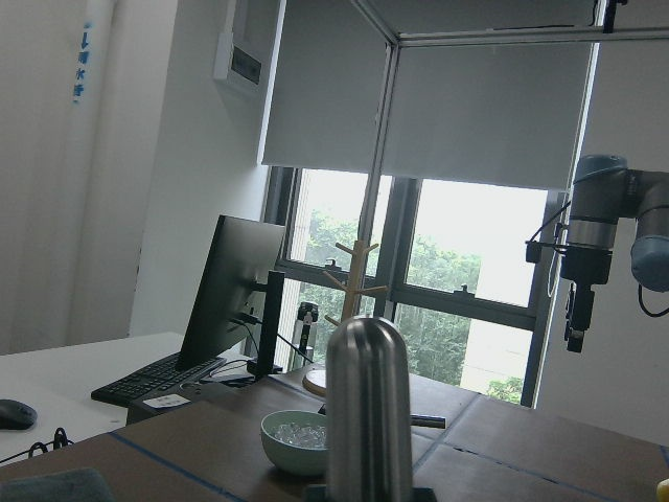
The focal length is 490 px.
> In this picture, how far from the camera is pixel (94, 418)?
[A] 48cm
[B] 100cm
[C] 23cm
B
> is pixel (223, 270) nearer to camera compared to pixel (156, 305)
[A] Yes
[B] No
A
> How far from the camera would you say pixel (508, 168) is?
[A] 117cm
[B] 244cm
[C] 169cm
B
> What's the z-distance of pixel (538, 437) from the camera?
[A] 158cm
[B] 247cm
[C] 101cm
C
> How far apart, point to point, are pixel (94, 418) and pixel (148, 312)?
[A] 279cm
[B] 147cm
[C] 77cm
B
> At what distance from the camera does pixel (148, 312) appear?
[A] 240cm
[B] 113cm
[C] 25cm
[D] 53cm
A
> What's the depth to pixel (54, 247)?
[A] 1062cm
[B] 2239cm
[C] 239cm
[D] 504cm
C
